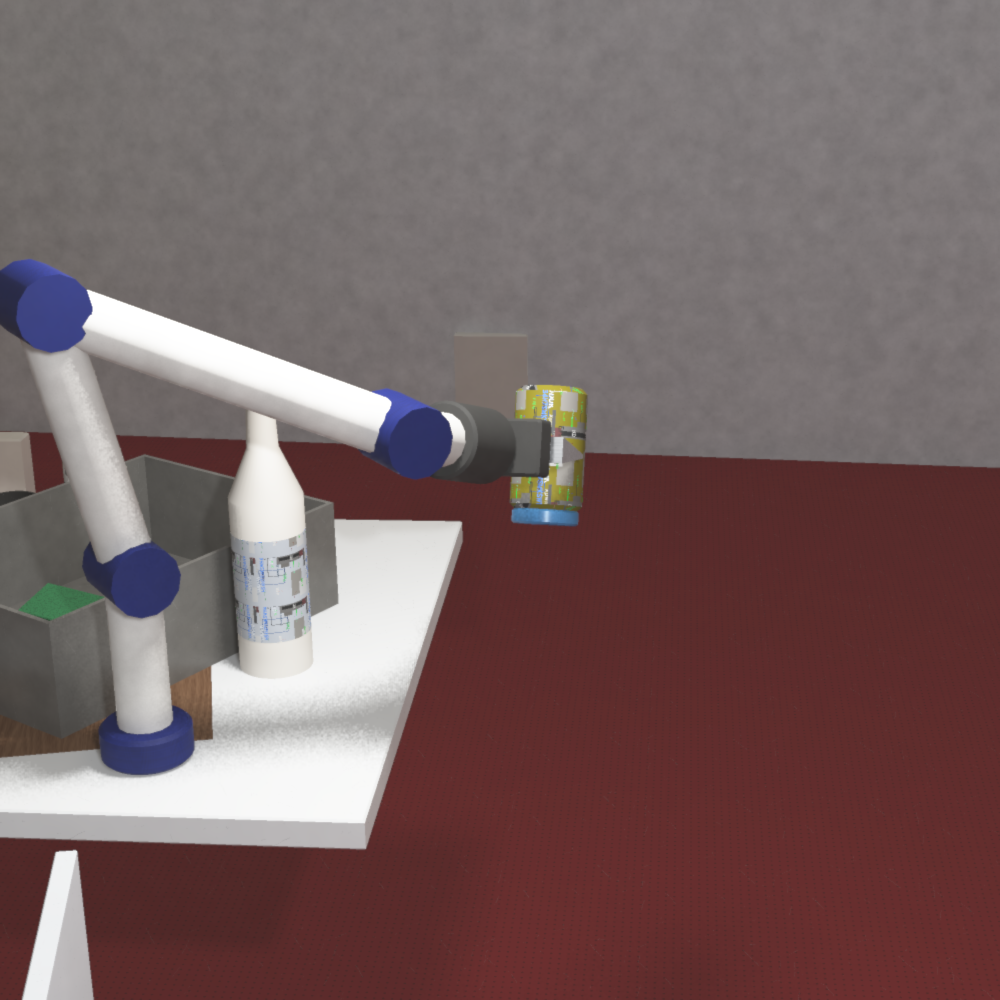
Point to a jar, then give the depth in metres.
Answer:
(563, 478), 1.891 metres

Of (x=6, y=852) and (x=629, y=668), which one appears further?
(x=629, y=668)

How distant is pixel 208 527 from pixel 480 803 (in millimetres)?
1298

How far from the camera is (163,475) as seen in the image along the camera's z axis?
2.21 meters

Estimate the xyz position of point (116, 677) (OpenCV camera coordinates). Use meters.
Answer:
(-0.352, 0.163, 1.720)

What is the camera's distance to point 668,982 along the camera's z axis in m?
2.82

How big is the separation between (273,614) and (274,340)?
340.1 cm

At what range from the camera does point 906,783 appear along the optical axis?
3380mm

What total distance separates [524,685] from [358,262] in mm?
1718

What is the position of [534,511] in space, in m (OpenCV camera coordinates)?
(0.035, 0.012, 1.891)

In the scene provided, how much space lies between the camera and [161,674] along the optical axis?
1.72 m

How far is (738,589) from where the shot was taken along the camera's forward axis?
13.913ft

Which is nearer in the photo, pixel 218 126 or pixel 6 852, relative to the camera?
pixel 6 852

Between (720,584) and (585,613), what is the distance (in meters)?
0.35

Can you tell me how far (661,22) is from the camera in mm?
4748

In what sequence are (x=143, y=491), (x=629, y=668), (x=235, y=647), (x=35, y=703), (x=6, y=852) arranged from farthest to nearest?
(x=629, y=668) > (x=6, y=852) > (x=143, y=491) > (x=235, y=647) > (x=35, y=703)

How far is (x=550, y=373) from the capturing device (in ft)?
16.79

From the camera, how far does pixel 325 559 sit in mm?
2066
